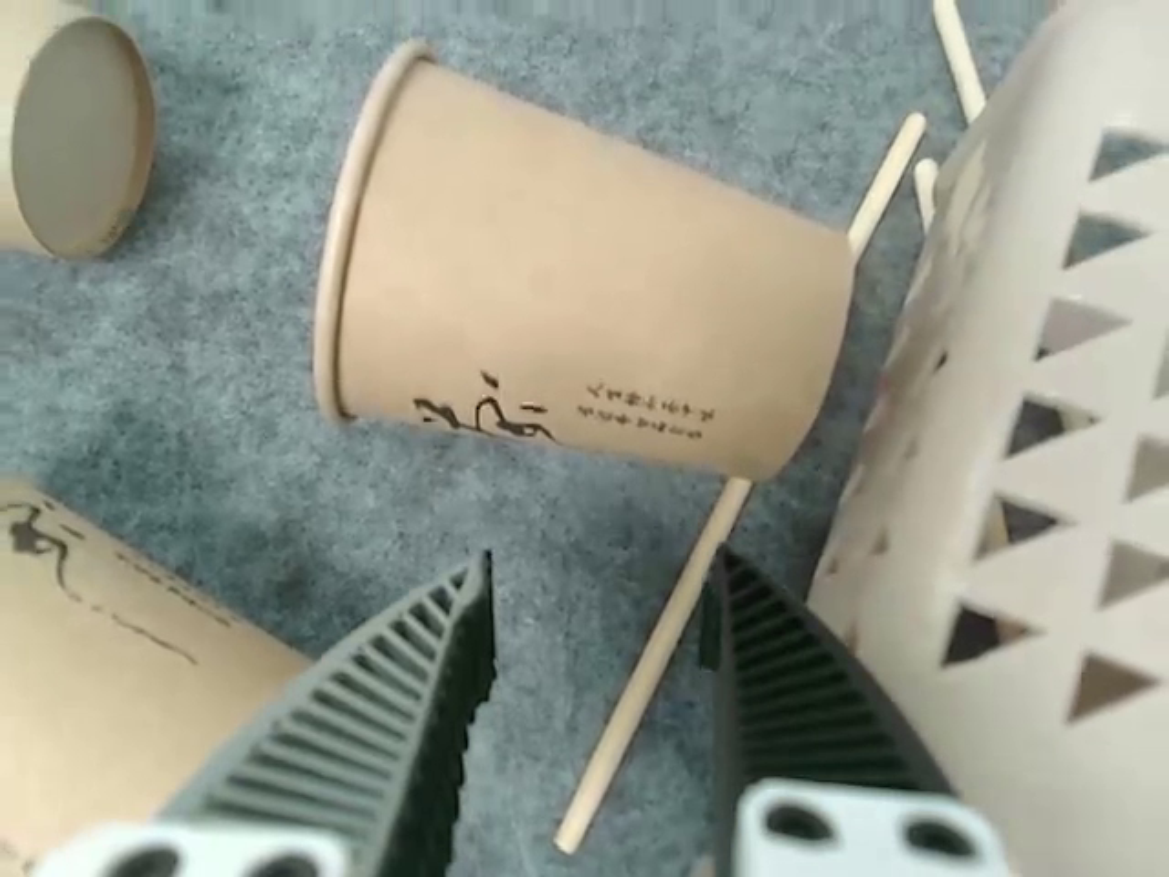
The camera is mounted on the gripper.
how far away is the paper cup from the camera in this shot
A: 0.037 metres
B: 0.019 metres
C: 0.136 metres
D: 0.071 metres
C
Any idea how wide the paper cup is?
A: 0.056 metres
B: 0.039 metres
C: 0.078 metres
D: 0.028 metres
A
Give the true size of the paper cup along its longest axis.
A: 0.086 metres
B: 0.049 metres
A
